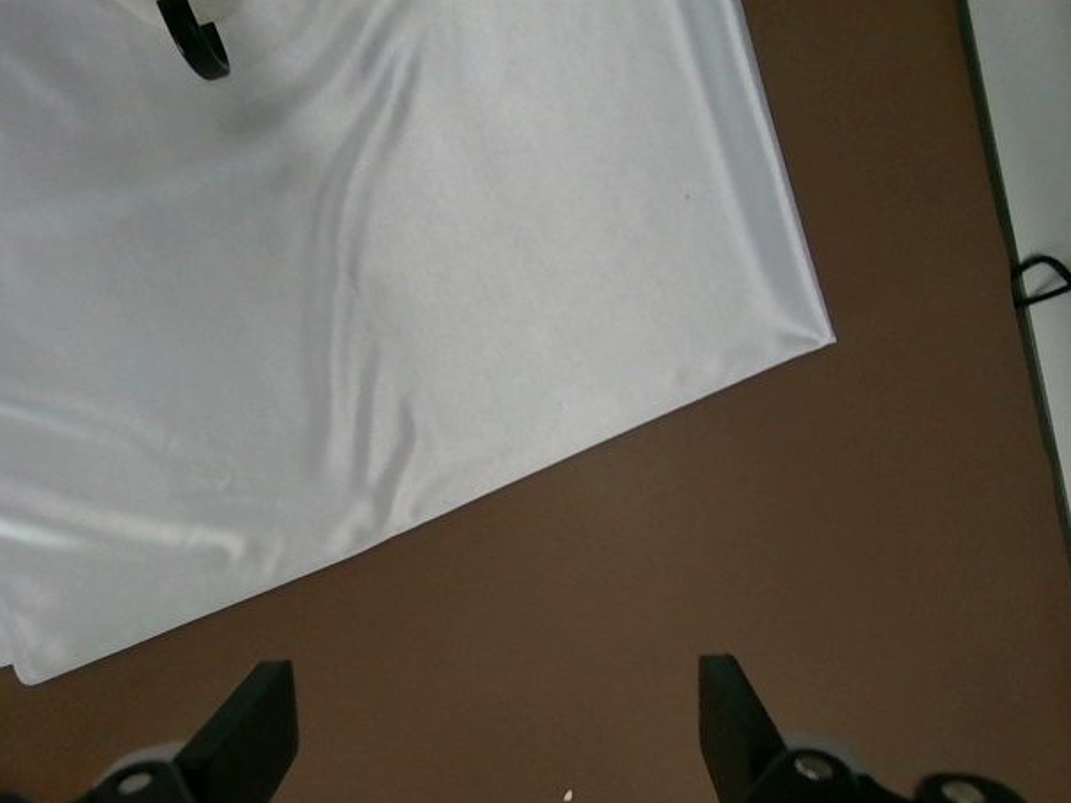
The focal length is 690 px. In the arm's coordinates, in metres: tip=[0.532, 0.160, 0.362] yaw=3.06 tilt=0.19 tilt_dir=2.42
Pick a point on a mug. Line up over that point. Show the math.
Mug: pixel (210, 66)
Going straight down, the gripper lands at: (451, 388)
Gap right in the picture ≈ -0.134 m
Gap up in the picture ≈ 0.210 m
Picture right, in the arm's axes = (cos(yaw), sin(yaw)) = (cos(3.06), sin(3.06)) = (-0.997, 0.082)
Picture up, in the arm's axes = (-sin(yaw), cos(yaw)) = (-0.082, -0.997)
Move = gap right · picture right + gap up · picture up = -0.134 · (-0.997, 0.082) + 0.210 · (-0.082, -0.997) = (0.116, -0.220) m
New position = tip + move = (0.532, 0.160) + (0.116, -0.220) = (0.648, -0.060) m
Length of the move = √(0.116² + (-0.220)²) = 0.249 m
Lined up already (within 0.02 m)? 0.249 ≥ 0.02, so no
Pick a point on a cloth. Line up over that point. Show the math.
Cloth: pixel (304, 299)
Going straight down, the gripper lands at: (451, 388)
Gap right in the picture ≈ -0.099 m
Gap up in the picture ≈ 0.069 m
Picture right, in the arm's axes = (cos(yaw), sin(yaw)) = (cos(3.06), sin(3.06)) = (-0.997, 0.082)
Picture up, in the arm's axes = (-sin(yaw), cos(yaw)) = (-0.082, -0.997)
Move = gap right · picture right + gap up · picture up = -0.099 · (-0.997, 0.082) + 0.069 · (-0.082, -0.997) = (0.093, -0.077) m
New position = tip + move = (0.532, 0.160) + (0.093, -0.077) = (0.625, 0.083) m
Length of the move = √(0.093² + (-0.077)²) = 0.121 m
Lined up already (within 0.02 m)? 0.121 ≥ 0.02, so no
